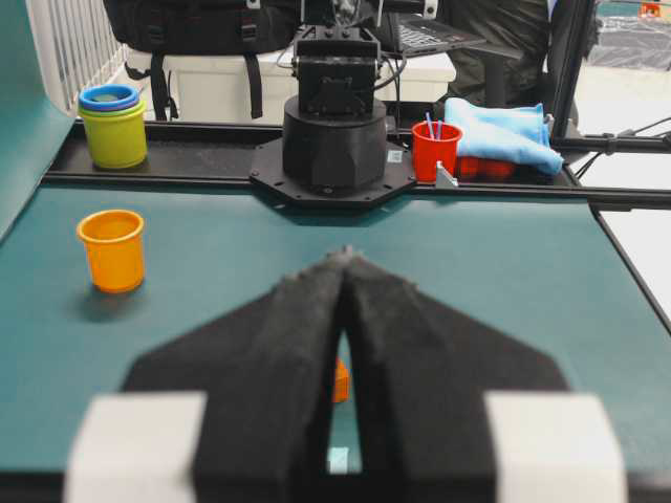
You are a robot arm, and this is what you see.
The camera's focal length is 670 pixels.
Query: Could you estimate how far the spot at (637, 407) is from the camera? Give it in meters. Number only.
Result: 0.518
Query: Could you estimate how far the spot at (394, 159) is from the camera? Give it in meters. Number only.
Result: 0.874
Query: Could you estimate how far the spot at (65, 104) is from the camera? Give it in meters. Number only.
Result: 1.148
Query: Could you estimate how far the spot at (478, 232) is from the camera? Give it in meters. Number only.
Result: 0.752
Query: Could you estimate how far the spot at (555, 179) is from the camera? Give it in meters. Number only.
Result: 0.879
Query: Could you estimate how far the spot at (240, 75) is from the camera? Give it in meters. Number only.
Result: 1.660
